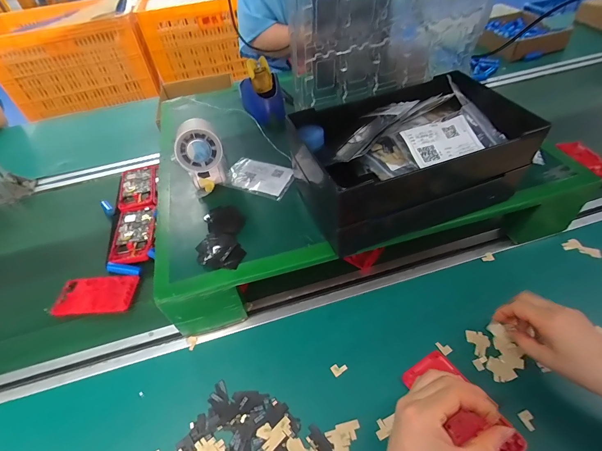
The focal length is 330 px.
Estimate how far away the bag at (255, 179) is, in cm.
51.0
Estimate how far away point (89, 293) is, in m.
0.504
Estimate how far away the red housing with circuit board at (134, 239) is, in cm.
57.9
